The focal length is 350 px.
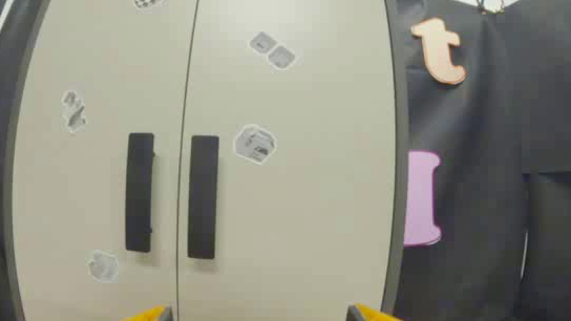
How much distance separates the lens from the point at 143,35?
15.22 inches

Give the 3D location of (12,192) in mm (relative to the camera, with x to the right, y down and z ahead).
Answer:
(-374, 43, 349)

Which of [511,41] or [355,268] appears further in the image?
[511,41]

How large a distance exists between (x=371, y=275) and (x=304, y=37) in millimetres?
345

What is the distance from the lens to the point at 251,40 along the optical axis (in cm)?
39.6

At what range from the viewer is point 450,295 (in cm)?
93.1

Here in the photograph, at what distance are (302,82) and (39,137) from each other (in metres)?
0.354

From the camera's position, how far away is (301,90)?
0.394 m

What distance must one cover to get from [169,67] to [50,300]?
0.400 meters

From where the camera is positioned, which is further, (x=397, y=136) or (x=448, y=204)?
(x=448, y=204)

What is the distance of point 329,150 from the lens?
389 millimetres

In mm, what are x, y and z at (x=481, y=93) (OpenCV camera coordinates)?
(671, -266, 993)

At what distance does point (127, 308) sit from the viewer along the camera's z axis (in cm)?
35.8

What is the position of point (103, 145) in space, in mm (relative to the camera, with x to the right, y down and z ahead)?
(-222, -24, 369)

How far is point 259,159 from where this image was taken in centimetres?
38.4

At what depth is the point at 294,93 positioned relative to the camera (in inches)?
15.46

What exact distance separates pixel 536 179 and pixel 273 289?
102.0 centimetres

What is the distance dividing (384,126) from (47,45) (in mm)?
481

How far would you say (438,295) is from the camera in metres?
0.929

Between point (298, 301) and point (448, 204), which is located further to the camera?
point (448, 204)

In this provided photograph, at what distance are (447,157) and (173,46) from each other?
0.876 metres
